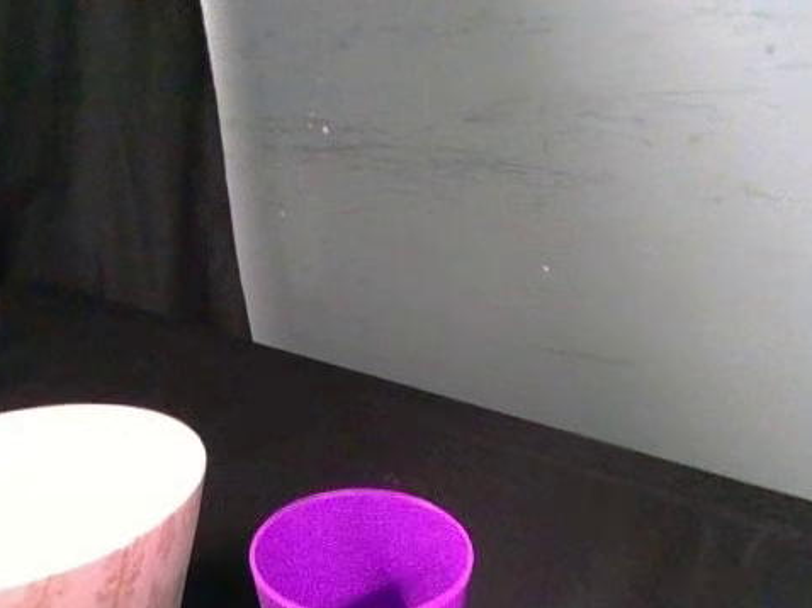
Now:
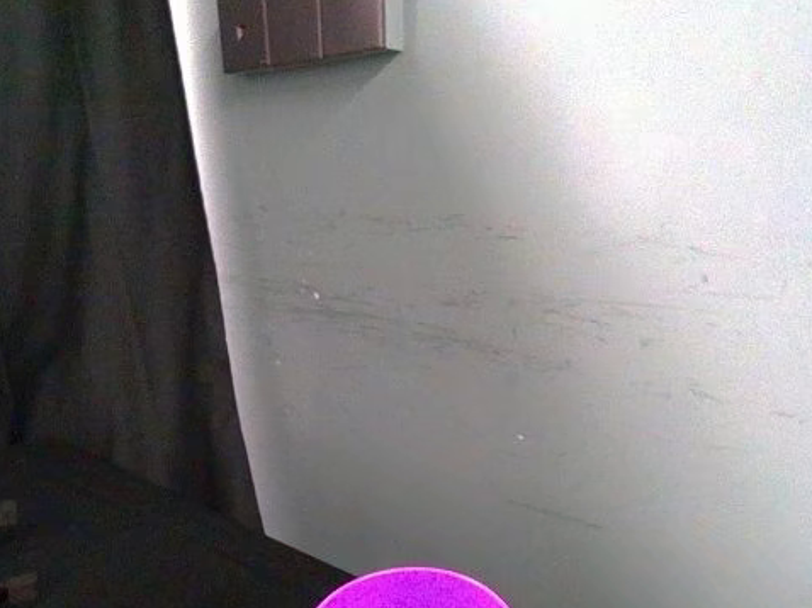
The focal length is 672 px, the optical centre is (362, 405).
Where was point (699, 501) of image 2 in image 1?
[745, 322]
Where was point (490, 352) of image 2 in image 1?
[516, 171]
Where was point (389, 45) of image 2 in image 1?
out of view
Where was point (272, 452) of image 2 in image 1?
[274, 319]
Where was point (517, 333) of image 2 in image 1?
[548, 145]
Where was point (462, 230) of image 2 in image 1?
[491, 28]
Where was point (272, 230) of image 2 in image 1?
[279, 58]
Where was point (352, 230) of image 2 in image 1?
[367, 46]
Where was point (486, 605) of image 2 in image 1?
moved
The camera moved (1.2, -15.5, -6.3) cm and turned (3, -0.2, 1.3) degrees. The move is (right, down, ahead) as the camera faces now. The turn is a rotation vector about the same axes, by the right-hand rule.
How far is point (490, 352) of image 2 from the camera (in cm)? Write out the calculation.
Same point in image 1: (516, 171)
Lens distortion: small
Corrected for the turn = (516, 171) rotated by (-3, 0.2, -1.3) degrees = (511, 206)
Parallax in y = 206 − 352 = -146 px
Pixels from centre = 206 − 405 = -199 px
Depth = (focal length × move down − pixels from centre × move ahead) / parallax = (672 × (-15.5) − (-199) × (-6.3)) / (-146) = (-10416 − 1253.7) / (-146) = -11669.7 / (-146) = 79.9 cm
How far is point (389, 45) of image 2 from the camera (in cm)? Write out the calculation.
Same point in image 1: out of view, so can't triangulate
Estimated depth ≈ 73.5 cm
